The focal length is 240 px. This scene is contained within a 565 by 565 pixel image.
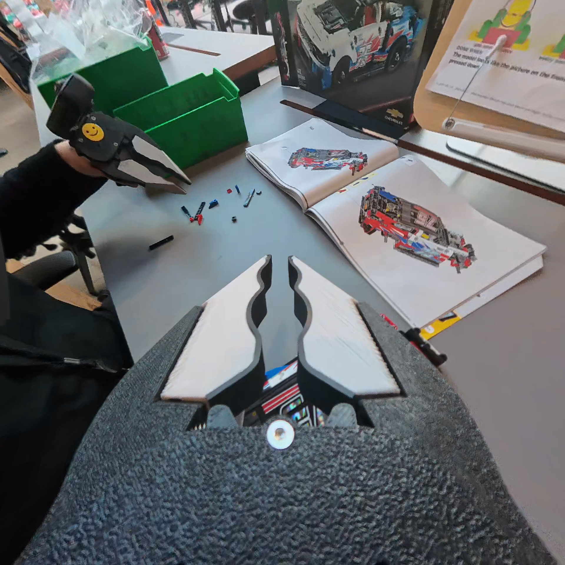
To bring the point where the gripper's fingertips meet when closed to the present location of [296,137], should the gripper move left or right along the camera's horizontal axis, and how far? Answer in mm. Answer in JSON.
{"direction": "right", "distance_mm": 32}

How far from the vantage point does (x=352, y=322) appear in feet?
0.29

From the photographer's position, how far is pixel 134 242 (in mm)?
465

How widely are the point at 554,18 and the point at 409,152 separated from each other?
0.639 ft

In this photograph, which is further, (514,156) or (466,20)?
(514,156)

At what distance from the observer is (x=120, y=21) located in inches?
21.30

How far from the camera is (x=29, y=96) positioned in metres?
3.10

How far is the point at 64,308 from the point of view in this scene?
0.37m

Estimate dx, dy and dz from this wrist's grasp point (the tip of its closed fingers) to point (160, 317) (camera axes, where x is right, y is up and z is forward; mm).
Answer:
(-183, -67, 205)

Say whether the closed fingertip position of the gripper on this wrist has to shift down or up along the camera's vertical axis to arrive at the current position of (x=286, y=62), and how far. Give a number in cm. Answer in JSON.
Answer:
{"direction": "up", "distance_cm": 58.8}

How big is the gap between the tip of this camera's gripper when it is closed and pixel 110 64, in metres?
0.75

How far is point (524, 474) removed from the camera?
0.643 feet

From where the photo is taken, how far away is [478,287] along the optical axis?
28.2 cm

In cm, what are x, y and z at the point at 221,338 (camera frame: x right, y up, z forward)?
(-2.1, -1.9, 8.0)

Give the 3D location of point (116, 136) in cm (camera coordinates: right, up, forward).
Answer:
(-25.5, 22.4, 36.3)

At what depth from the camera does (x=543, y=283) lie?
0.27 m

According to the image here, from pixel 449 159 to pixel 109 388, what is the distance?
645mm

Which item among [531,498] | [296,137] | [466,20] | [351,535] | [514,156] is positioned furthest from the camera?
[296,137]

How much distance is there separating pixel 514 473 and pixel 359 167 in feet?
1.33

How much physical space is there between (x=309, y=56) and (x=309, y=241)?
525 millimetres

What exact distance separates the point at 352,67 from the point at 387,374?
654 millimetres

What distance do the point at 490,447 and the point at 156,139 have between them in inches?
27.12

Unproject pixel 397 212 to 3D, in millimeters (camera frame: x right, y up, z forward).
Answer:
(169, 103, 349)

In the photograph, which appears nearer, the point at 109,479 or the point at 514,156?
the point at 109,479

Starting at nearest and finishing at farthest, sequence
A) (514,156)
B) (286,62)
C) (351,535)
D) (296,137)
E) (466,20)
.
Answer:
(351,535) → (466,20) → (514,156) → (296,137) → (286,62)

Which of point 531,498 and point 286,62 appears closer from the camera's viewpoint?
point 531,498

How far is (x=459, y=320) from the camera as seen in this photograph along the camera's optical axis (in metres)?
0.27
